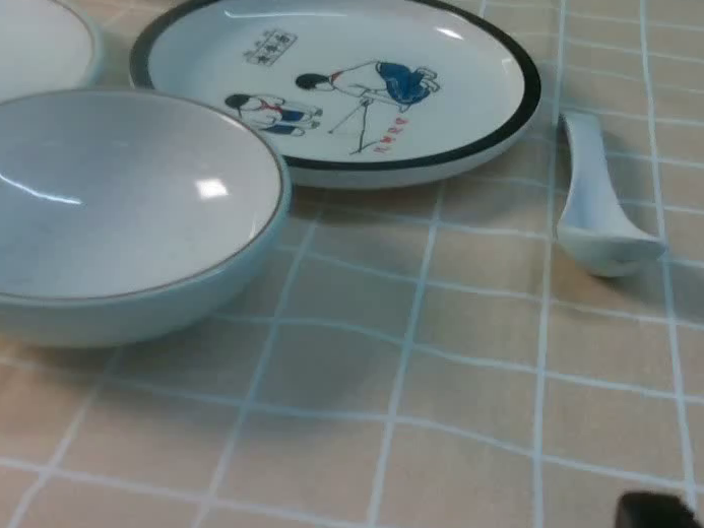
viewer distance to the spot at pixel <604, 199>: 38.7 cm
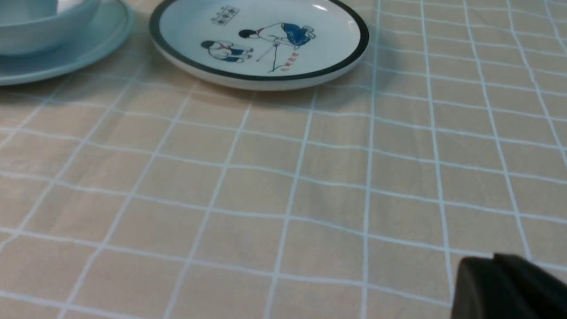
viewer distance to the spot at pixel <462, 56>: 46.2 cm
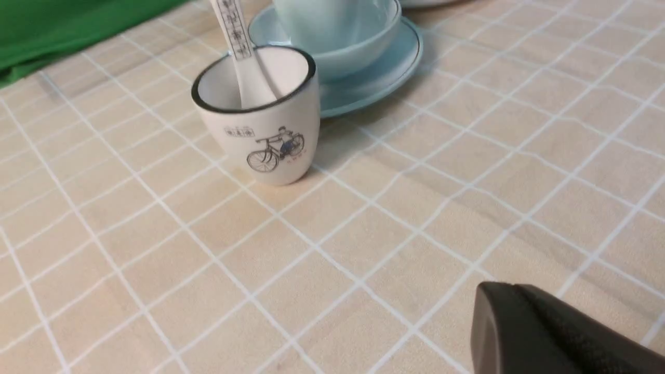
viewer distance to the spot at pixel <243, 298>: 26.0 cm
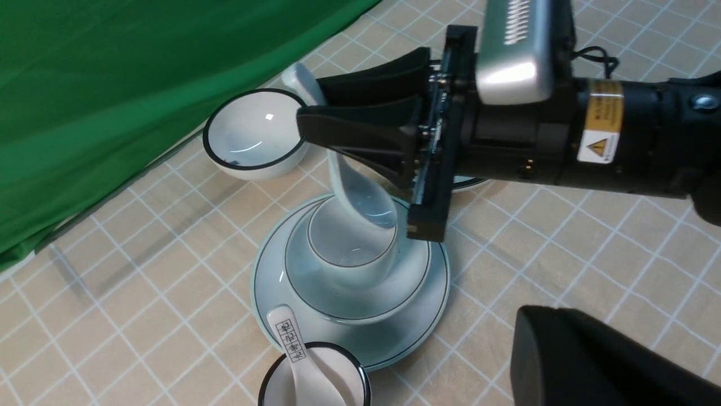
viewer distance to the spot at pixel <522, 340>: 10.8 cm
